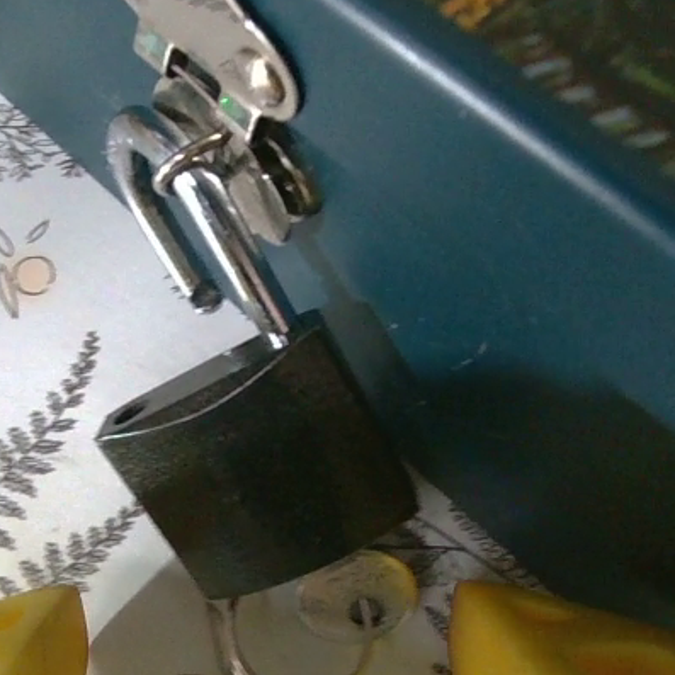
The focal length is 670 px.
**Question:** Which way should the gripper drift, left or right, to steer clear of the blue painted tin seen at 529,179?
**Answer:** left

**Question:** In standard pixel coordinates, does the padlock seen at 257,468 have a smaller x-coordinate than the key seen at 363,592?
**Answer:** yes

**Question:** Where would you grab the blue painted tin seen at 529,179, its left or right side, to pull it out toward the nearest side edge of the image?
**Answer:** right

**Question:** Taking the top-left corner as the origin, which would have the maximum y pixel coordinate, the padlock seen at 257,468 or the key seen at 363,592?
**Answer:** the key

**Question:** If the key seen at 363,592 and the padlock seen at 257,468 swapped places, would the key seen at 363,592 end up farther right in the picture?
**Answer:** no

